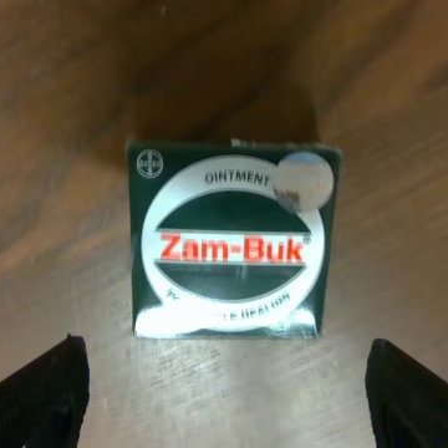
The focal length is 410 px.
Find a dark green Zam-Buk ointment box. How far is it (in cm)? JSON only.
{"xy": [234, 200], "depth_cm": 11.9}
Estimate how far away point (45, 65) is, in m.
0.133
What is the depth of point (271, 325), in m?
0.130
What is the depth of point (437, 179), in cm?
14.4
